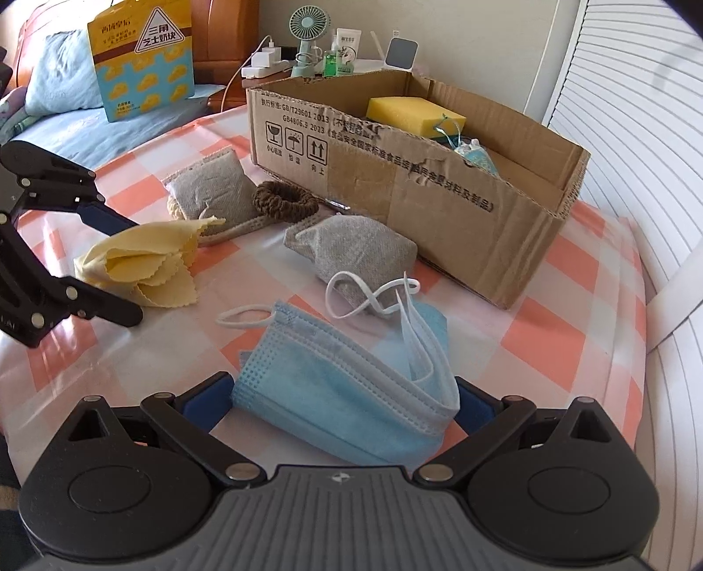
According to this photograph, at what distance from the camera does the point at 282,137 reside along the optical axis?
228mm

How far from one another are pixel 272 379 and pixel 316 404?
0.86 inches

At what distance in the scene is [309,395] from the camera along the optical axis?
0.410ft

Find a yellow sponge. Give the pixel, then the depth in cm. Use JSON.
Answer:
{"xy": [413, 114], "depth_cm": 27.2}

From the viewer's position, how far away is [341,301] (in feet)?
0.616

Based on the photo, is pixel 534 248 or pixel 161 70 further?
pixel 161 70

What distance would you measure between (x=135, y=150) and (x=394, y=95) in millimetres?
323

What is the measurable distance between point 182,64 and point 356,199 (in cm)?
70.5

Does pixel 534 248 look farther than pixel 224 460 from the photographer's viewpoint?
Yes

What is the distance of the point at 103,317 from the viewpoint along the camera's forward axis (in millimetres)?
142

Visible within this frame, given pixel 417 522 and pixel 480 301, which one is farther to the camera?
pixel 480 301

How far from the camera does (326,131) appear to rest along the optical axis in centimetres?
19.5

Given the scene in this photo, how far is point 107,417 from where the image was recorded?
7.2 cm

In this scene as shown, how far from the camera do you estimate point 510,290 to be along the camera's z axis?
0.565 ft

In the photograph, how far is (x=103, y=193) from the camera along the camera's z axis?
0.248m

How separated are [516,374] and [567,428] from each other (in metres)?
0.101

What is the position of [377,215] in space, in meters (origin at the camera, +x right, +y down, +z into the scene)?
(0.024, -0.057, 0.212)

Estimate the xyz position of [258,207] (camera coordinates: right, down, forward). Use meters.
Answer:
(-0.057, -0.064, 0.215)
